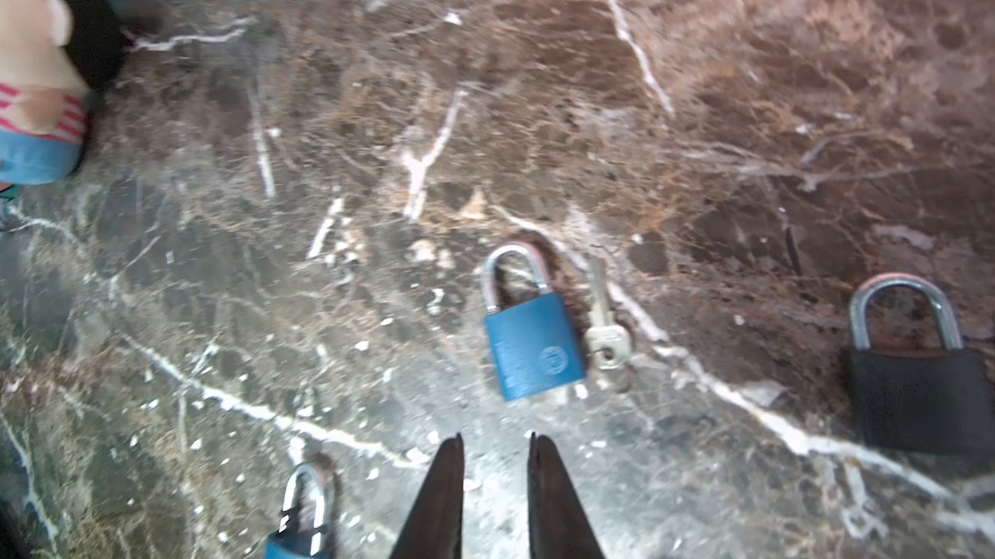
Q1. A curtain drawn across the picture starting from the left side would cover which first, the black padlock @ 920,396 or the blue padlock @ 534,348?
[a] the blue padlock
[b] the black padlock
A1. [a]

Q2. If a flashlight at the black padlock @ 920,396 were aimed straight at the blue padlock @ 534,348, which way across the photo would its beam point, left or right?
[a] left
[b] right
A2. [a]

